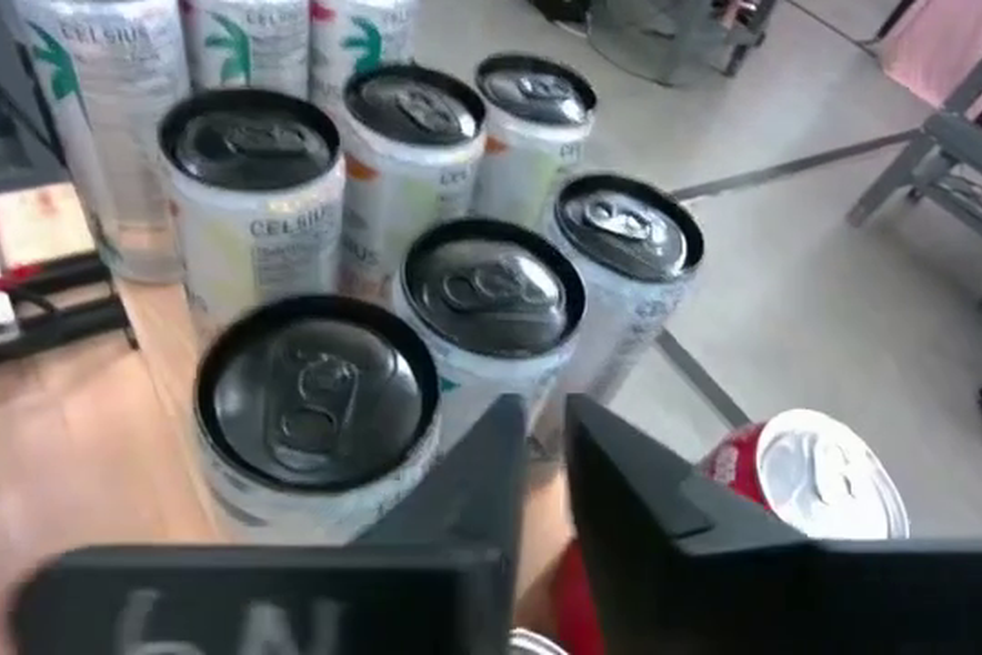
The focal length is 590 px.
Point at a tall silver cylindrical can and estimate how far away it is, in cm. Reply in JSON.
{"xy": [488, 288], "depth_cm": 16.7}
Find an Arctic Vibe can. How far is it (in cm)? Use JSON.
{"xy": [317, 392], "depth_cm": 13.4}
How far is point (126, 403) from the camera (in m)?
0.429
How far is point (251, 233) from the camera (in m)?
0.179
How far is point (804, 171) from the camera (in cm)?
273.7
